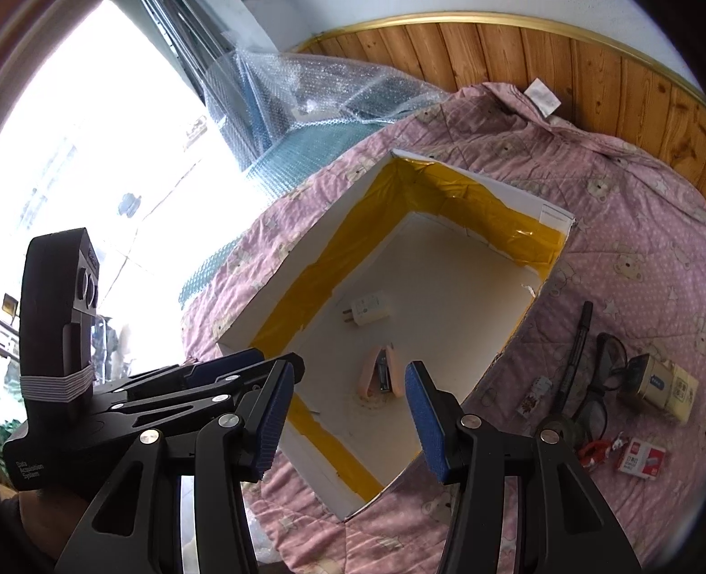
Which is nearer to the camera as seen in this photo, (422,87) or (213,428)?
(213,428)

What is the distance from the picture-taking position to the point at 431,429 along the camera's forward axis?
0.260 feet

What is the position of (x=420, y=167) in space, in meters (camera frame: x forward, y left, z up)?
(0.291, -0.077, 0.136)

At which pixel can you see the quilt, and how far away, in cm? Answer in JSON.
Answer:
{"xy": [508, 127], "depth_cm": 39.2}

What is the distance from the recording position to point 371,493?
0.202 meters

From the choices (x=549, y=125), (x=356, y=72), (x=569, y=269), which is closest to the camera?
(x=569, y=269)

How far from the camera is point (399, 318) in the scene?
0.329m

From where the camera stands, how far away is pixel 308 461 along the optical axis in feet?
0.622

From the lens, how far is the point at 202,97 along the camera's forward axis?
667mm

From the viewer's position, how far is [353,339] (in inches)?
13.36

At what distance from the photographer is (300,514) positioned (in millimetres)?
251

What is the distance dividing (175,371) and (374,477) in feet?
0.738

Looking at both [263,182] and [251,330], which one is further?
[263,182]

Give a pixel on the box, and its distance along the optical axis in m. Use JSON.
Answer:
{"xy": [445, 170], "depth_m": 0.263}

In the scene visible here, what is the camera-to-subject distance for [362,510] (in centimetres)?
14.1

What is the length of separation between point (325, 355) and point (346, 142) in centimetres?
50.1

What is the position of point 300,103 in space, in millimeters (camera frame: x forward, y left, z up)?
(670, 149, 533)

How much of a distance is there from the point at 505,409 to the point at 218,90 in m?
1.052

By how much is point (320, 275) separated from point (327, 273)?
0.42 inches
